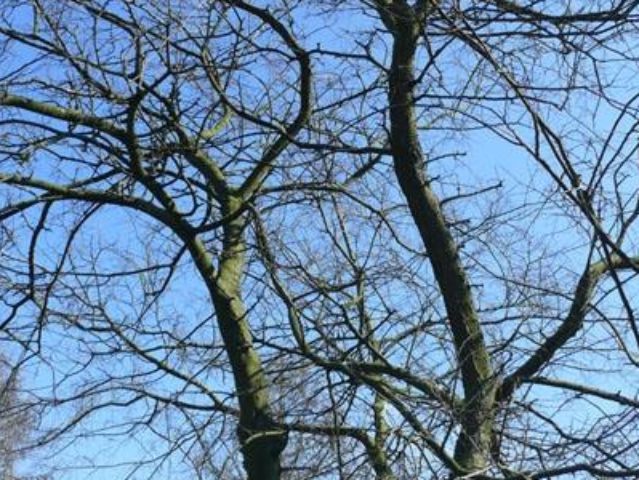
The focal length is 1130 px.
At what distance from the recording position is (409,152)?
5.33 m

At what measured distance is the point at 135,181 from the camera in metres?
5.85

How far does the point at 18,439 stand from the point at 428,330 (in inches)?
101

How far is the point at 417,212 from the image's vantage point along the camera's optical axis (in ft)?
17.9

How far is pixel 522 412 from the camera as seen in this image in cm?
433

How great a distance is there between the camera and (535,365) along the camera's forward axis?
15.8 ft

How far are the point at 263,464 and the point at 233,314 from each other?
814 mm

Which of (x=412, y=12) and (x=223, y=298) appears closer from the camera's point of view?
(x=412, y=12)

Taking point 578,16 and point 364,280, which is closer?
point 578,16

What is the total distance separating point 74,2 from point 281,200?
1.69 metres

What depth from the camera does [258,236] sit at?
18.8 feet

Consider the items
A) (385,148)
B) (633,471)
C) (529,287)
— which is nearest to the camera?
(633,471)

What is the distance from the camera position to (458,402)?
4.27m

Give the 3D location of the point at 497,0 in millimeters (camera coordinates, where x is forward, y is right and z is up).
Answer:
(4188, 663, 893)

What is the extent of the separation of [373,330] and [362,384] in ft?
2.10

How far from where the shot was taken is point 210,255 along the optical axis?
6243 millimetres

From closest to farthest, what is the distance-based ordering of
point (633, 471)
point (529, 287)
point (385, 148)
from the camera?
point (633, 471) → point (529, 287) → point (385, 148)

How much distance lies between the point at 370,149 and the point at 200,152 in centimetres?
101

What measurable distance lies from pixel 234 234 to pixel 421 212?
1.19 meters

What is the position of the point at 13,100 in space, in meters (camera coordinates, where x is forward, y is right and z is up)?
(5.15, -1.38, 0.64)

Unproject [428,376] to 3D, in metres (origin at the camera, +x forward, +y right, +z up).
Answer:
(4.95, 0.48, -0.60)

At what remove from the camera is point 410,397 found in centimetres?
454
